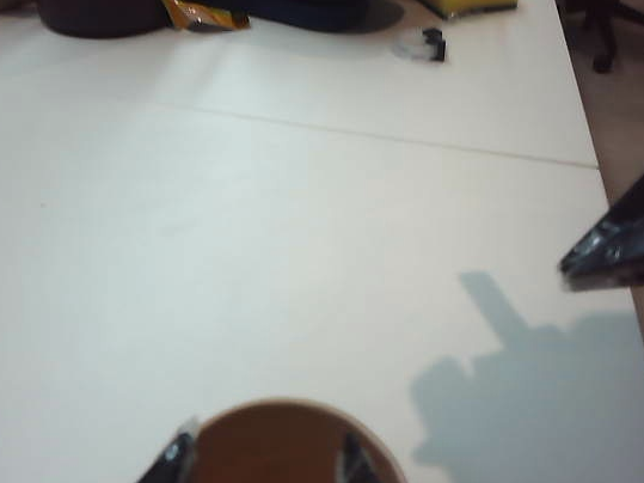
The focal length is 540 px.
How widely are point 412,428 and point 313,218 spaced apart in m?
0.161

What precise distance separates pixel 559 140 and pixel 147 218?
33.7 cm

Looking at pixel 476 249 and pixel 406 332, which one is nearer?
pixel 406 332

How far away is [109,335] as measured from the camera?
299 mm

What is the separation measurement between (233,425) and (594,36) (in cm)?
265.9

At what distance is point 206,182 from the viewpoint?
40.0cm

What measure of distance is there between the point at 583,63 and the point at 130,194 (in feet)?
7.408

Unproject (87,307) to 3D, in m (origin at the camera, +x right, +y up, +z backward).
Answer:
(-0.135, -0.038, -0.312)

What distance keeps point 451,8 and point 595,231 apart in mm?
540

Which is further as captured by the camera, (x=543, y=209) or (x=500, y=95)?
(x=500, y=95)

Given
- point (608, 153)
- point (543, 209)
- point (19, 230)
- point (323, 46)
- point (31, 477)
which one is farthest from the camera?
point (608, 153)

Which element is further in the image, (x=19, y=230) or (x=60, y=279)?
(x=19, y=230)

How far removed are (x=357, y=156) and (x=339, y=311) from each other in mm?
157

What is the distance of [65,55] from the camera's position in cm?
53.1

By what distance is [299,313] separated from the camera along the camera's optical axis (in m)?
0.316

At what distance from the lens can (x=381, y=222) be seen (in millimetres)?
374

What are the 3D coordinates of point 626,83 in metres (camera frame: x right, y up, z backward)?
(1.171, 0.609, -2.101)

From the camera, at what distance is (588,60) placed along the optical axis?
219.7 cm

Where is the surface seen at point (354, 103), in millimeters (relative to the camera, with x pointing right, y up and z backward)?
(29, 124, -488)

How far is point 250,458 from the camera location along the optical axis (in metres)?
0.188

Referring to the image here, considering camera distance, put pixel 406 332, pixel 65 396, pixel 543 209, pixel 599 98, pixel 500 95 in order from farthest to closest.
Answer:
pixel 599 98, pixel 500 95, pixel 543 209, pixel 406 332, pixel 65 396

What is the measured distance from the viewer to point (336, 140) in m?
0.446

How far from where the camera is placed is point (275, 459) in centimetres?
19.1
